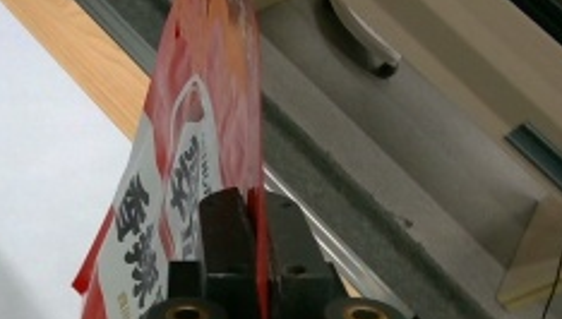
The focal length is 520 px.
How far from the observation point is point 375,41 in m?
1.84

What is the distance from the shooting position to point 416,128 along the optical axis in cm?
182.9

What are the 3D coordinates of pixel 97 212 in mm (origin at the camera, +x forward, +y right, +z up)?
(383, -141, -40)

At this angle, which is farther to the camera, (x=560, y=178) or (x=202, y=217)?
(x=560, y=178)

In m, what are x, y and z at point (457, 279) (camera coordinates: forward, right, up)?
(1.506, 0.477, -0.334)

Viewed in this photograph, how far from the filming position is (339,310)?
0.07m

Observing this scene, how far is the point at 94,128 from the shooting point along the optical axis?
42.7cm

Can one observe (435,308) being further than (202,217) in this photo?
Yes

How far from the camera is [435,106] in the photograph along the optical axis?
77.42 inches

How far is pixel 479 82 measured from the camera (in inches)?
52.01

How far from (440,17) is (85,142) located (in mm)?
1074

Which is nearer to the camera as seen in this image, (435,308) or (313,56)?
(435,308)

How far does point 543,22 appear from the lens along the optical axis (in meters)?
0.89

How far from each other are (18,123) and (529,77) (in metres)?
1.15

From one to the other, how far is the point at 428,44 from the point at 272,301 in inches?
52.89

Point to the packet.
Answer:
(200, 128)

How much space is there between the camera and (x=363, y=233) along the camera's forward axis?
142.7cm

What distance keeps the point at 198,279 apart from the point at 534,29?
50.43 inches
